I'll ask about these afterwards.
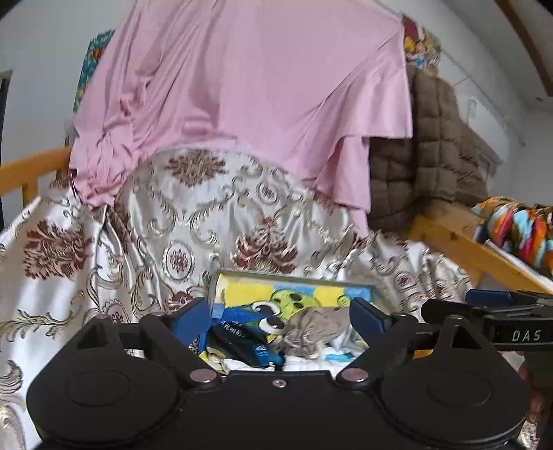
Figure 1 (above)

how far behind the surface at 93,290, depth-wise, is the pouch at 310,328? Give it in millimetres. 78
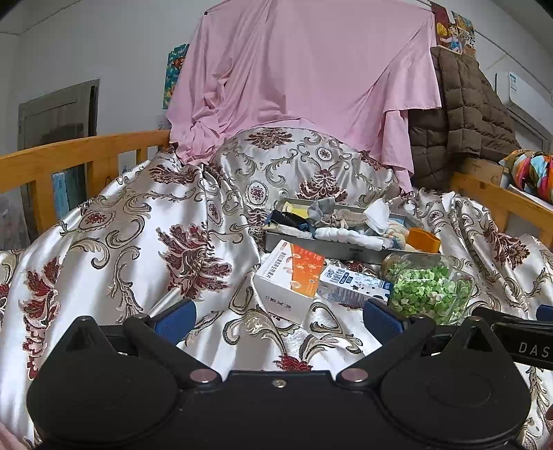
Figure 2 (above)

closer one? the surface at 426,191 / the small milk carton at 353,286 small milk carton at 353,286
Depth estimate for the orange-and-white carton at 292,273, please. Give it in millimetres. 331
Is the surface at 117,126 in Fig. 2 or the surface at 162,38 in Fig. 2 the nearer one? surface at 162,38 in Fig. 2
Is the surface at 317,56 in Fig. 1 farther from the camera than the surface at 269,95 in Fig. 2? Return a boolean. False
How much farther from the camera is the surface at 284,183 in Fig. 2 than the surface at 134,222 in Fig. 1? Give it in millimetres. 275
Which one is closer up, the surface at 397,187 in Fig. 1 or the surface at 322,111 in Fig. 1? surface at 397,187 in Fig. 1
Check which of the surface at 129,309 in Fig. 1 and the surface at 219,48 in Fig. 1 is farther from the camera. surface at 219,48 in Fig. 1
